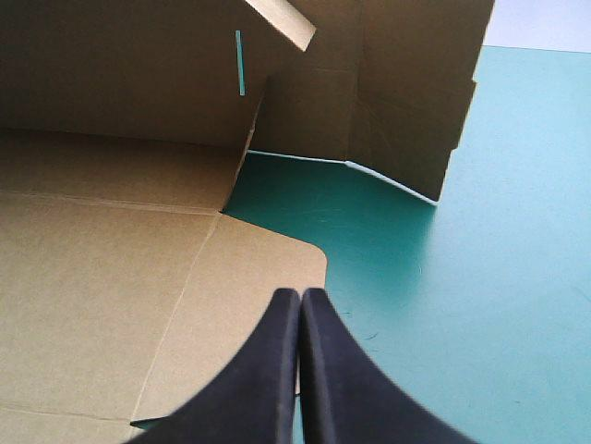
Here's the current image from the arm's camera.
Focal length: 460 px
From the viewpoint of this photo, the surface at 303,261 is 34.6 centimetres away.
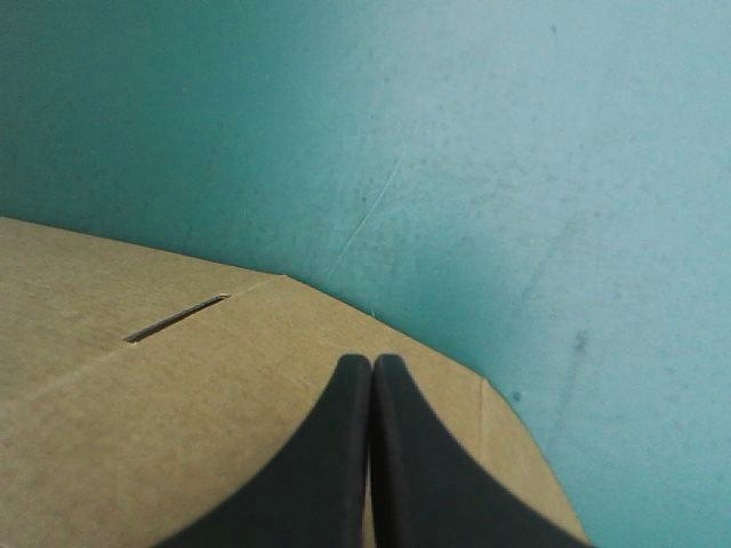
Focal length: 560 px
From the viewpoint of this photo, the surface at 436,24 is 26.7 centimetres away.
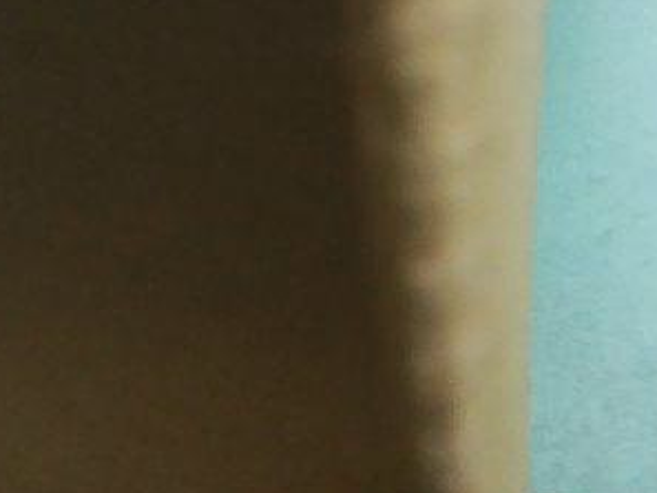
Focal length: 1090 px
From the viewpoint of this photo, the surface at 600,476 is 22.5 centimetres away.
